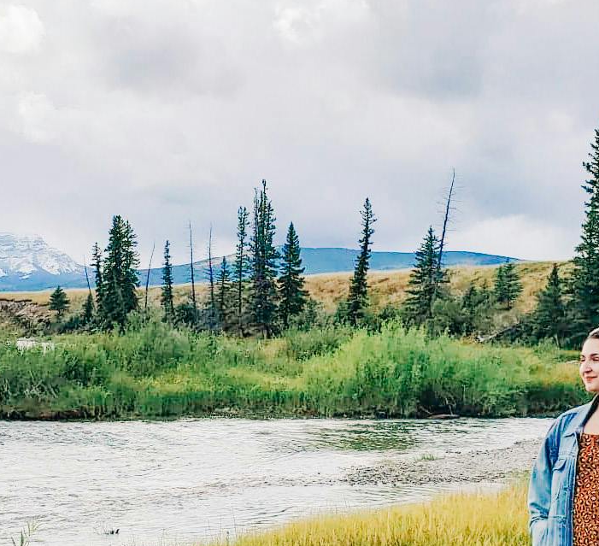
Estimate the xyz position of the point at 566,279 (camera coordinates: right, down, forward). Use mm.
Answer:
(23413, 735, 68486)

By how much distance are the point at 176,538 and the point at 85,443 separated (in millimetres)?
8215

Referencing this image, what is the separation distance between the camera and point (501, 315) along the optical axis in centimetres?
7247

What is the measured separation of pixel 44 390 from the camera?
2142cm

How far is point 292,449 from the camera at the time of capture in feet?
51.3

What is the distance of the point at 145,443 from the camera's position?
16.1 metres

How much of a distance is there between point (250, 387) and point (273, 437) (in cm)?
635

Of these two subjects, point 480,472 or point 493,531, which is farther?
point 480,472

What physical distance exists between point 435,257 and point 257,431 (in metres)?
41.4

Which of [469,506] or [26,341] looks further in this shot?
[26,341]

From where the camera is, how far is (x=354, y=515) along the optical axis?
27.9ft

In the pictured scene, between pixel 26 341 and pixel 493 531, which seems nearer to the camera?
pixel 493 531

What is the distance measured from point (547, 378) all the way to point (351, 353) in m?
7.10

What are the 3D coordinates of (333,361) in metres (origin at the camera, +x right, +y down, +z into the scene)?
(1.08, 2.79, 24.27)

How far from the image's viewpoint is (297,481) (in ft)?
39.6

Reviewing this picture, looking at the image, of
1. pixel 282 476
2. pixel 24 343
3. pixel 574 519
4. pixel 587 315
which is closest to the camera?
pixel 574 519

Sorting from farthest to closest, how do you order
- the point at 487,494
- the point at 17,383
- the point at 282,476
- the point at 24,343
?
1. the point at 24,343
2. the point at 17,383
3. the point at 282,476
4. the point at 487,494

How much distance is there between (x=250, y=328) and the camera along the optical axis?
2646 inches

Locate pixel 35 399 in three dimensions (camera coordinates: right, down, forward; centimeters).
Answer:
(-682, 337, 2105)

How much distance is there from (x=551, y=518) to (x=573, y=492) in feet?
0.47

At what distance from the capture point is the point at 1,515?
9.34m

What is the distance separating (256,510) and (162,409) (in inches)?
493

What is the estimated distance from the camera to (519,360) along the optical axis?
2720 centimetres
